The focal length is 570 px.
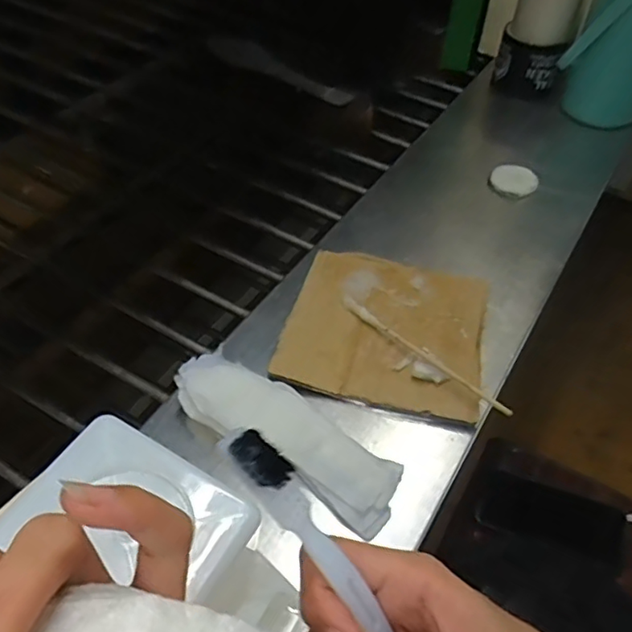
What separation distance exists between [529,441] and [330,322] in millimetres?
1033

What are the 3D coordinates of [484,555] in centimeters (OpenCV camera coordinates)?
(19.1, 27.1, 61.3)

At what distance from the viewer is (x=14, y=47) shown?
1.084 m

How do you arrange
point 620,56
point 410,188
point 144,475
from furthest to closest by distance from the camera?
point 620,56
point 410,188
point 144,475

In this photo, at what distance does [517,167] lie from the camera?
703mm

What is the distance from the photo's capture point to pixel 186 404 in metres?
0.453

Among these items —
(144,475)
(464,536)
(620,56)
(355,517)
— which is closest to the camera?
(144,475)

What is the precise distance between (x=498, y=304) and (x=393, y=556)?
39.7cm

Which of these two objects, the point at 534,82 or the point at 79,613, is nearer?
the point at 79,613

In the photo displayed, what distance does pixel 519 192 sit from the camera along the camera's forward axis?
69.1 cm

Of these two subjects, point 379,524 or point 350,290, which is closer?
point 379,524

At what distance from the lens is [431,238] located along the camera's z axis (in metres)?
0.642

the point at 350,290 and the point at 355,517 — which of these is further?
the point at 350,290

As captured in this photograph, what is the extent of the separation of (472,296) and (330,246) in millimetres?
172

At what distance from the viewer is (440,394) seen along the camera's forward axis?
1.564 feet

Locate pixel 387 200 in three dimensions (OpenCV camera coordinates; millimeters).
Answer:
(84, -130, 673)

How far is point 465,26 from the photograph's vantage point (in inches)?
36.55

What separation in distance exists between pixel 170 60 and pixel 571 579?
0.866 metres

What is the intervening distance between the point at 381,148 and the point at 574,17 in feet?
1.010

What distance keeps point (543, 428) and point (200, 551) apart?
1278 millimetres

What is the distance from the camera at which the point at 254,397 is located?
1.481ft

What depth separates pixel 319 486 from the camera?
416 mm

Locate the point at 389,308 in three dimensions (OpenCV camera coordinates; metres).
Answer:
(0.072, -0.006, 0.550)
